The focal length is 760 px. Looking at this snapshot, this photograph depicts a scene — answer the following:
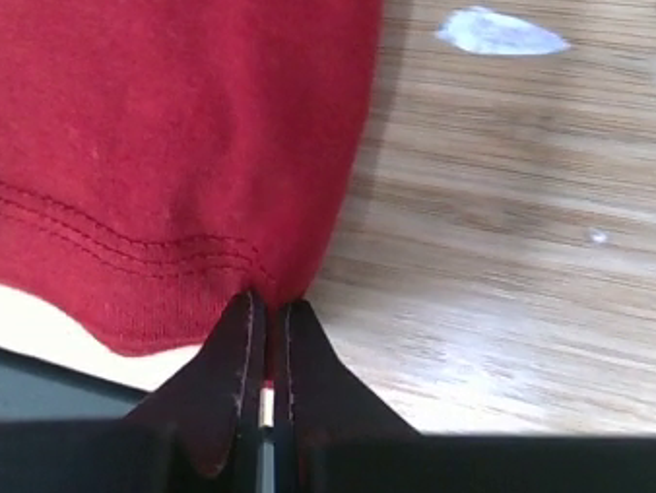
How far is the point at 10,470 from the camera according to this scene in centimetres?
3.3

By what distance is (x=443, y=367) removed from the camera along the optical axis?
147 millimetres

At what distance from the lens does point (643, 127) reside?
11.1 centimetres

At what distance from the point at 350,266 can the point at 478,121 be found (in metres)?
0.037

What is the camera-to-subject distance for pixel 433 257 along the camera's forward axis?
0.134 meters

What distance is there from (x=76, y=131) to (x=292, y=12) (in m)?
0.049

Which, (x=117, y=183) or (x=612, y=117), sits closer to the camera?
(x=612, y=117)

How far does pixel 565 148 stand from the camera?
0.117 m

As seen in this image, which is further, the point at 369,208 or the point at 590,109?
the point at 369,208

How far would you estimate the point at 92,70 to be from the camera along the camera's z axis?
129mm

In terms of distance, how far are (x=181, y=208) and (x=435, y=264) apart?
0.046 m

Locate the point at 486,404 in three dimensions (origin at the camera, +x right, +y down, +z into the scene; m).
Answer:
(0.030, 0.030, 0.148)

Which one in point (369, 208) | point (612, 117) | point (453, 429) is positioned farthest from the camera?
point (453, 429)

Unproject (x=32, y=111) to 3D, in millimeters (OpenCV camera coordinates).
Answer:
(-55, -25, 137)

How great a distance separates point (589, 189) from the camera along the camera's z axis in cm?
11.9

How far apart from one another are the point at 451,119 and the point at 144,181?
0.181 ft

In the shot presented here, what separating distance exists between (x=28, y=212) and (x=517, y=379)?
10.0 cm

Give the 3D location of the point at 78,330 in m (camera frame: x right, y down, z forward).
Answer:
(-0.059, 0.020, 0.176)

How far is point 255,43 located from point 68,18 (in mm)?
35

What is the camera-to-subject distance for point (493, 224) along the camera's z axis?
127 millimetres

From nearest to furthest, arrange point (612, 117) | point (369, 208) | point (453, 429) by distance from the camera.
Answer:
1. point (612, 117)
2. point (369, 208)
3. point (453, 429)

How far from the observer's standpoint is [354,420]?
0.086 metres
